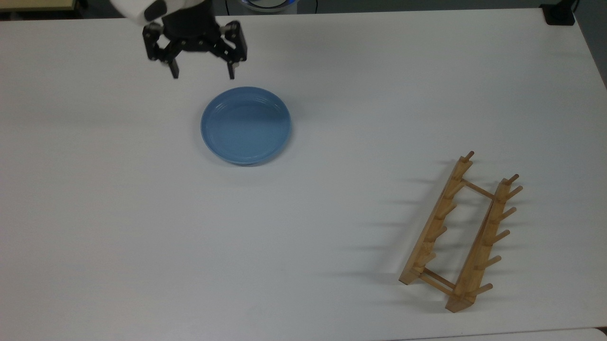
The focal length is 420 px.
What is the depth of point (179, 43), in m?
0.624
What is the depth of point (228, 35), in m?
0.631
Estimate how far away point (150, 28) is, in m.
0.618
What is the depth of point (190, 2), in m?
0.537
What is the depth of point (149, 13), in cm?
51.3
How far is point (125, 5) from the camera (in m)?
0.508
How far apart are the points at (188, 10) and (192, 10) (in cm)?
0.4
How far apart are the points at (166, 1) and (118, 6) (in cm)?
5.8
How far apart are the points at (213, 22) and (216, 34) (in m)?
0.022
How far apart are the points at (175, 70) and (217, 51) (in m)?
0.095
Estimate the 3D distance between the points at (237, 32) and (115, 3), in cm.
16.8
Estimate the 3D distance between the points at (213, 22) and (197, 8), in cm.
4.5
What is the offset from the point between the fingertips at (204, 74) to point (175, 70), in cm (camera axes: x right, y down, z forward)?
-4.3, -0.2, -1.7
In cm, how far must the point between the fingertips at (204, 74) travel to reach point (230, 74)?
4.9
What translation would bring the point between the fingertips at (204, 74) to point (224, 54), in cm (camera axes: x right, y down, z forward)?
4.3, -1.7, -5.5
